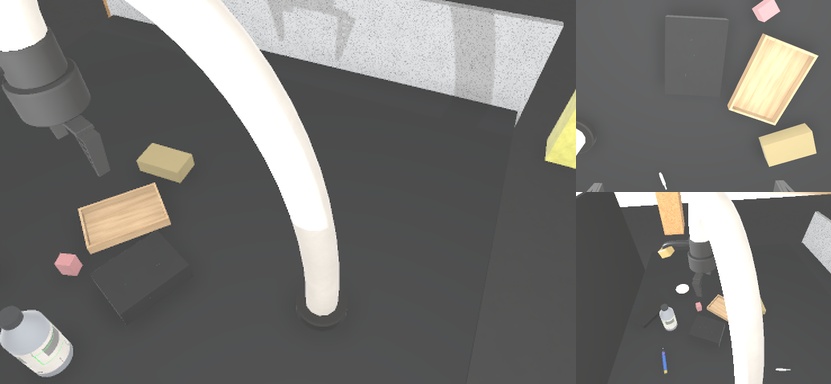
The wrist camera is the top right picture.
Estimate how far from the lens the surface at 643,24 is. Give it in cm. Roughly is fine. ~40 cm
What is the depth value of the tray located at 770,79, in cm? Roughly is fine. ~45 cm
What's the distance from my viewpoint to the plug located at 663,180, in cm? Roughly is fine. ~55 cm
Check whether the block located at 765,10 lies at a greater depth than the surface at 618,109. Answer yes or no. no
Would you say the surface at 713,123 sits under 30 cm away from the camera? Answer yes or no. no
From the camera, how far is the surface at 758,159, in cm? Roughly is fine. ~54 cm
